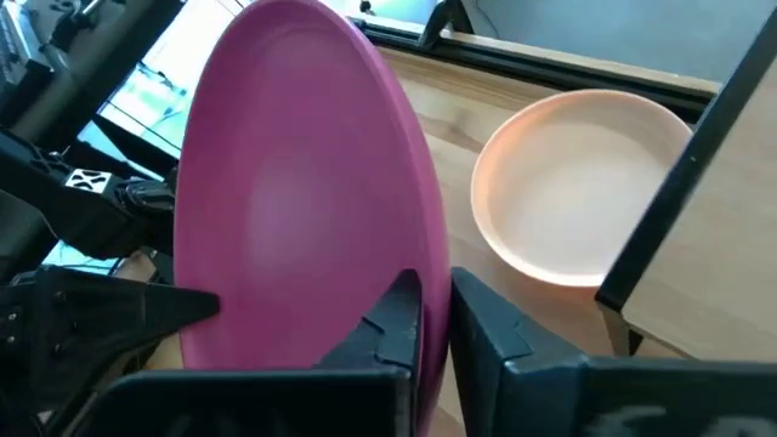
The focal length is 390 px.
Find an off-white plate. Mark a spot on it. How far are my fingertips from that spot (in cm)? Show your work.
Where the fingertips would meet: at (433, 287), depth ~ 10.9 cm
Off-white plate: at (576, 162), depth ~ 36.7 cm
Ahead = object depth - fingertip depth = 36.7 - 10.9 = 25.8 cm
Right of the fingertips ~ 15.9 cm
Down from the fingertips ~ -7.3 cm
Distance = sqrt(ahead**2 + right**2 + down**2) = sqrt(25.8**2 + 15.9**2 + (-7.3)**2) = 31.2 cm
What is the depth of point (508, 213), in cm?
37.7
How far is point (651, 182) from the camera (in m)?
0.331
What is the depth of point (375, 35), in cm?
54.4
